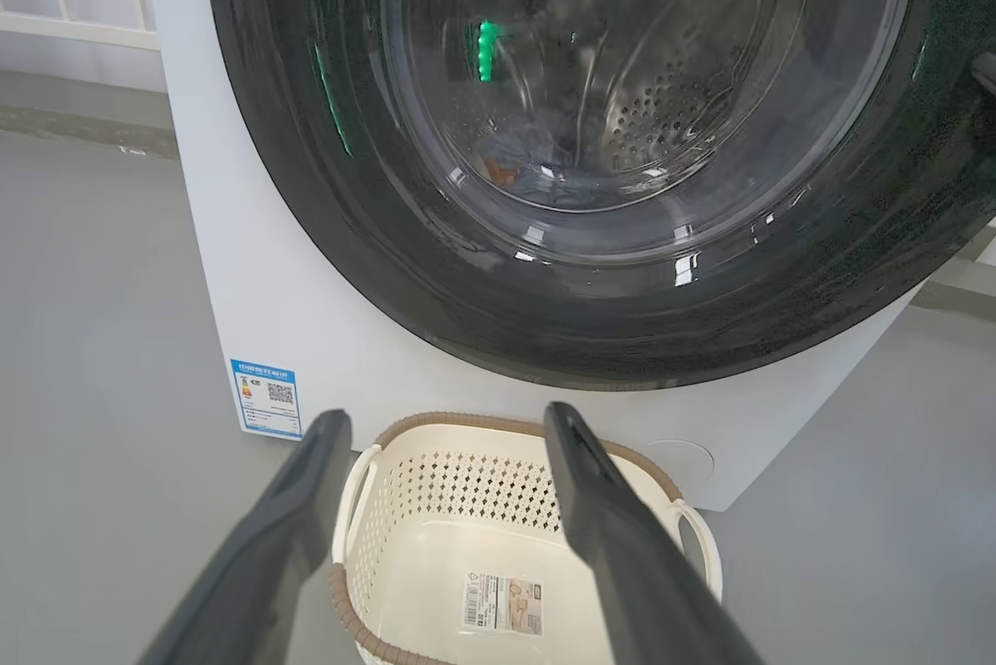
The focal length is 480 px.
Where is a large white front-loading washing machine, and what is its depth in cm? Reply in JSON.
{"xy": [606, 198], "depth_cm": 36.0}
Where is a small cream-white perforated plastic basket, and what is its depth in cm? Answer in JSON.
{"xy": [447, 524], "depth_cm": 50.5}
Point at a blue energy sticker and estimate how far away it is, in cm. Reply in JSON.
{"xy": [261, 382], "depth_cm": 48.4}
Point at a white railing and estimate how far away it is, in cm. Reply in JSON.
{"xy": [63, 27], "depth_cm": 92.3}
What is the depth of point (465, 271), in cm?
35.7
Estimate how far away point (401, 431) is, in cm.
43.7
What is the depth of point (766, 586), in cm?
50.0
